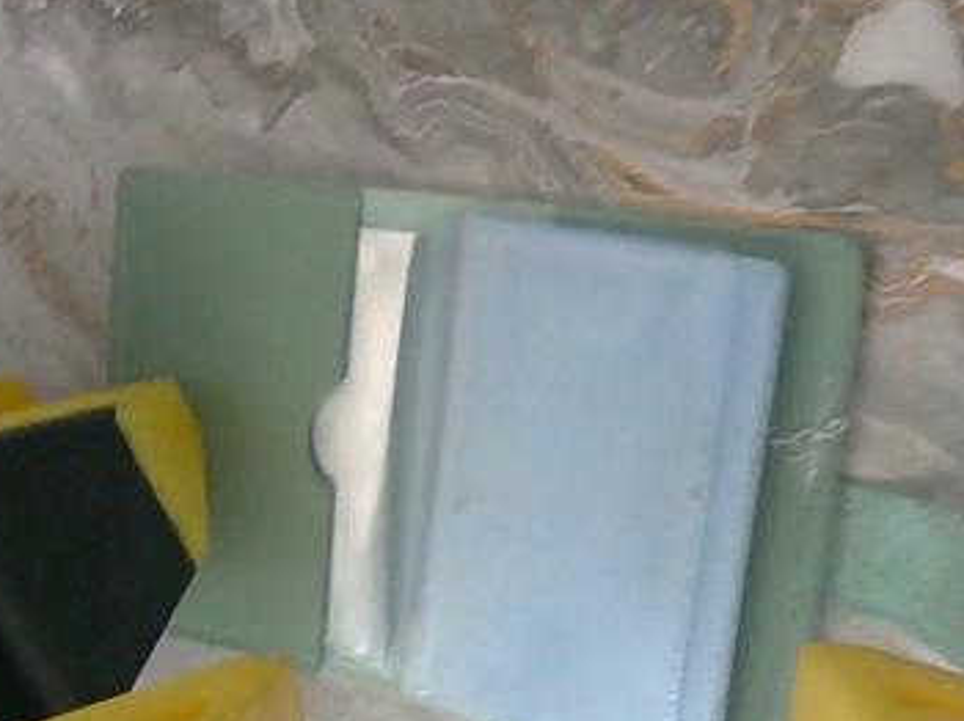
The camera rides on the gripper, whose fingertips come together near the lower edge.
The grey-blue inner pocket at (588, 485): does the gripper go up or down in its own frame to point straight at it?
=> For pointing at the grey-blue inner pocket at (588, 485), the required vertical shift in the gripper's own frame is down.
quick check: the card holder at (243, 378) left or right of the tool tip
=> With respect to the fingers, the card holder at (243, 378) is located on the left.
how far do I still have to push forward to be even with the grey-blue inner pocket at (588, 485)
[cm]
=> The remaining forward travel before the fingers are even with the grey-blue inner pocket at (588, 485) is 9.9 centimeters.
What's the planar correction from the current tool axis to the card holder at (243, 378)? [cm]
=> To line the gripper up with the card holder at (243, 378) in its own frame, it should move 6.6 centimeters to the left and 4.8 centimeters down.
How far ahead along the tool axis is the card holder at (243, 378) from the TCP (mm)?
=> The forward distance from the fingertips along the gripper's pointing direction to the card holder at (243, 378) is 142 millimeters.
